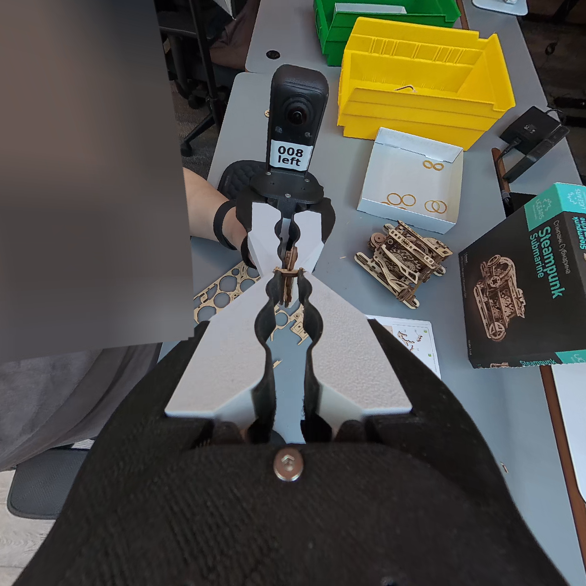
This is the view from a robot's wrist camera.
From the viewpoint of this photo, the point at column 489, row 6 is 74 centimeters away.
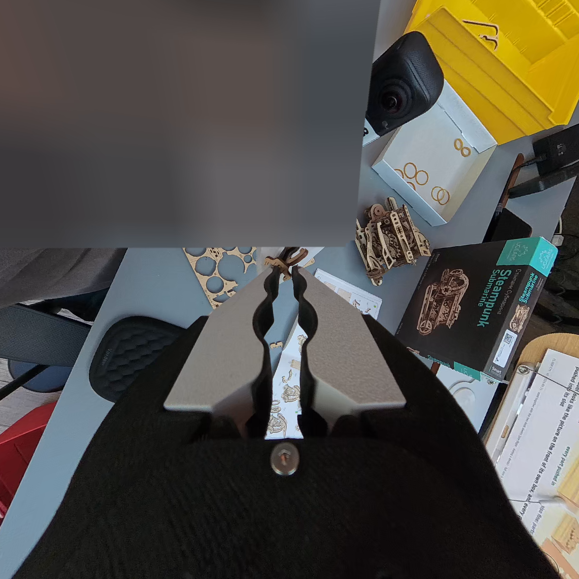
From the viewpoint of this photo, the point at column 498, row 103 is 41 centimeters away.
